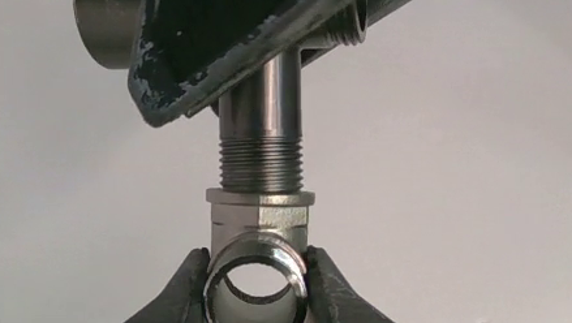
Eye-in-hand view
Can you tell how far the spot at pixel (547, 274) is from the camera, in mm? 351 mm, roughly.
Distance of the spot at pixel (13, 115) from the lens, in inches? About 16.5 in.
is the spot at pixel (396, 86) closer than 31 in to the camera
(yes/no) Yes
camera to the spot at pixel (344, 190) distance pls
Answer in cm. 38.0 cm, roughly.
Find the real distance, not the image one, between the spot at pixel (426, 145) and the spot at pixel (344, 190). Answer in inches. The distance is about 2.6 in.
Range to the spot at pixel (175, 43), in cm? It's 11.6 cm away.
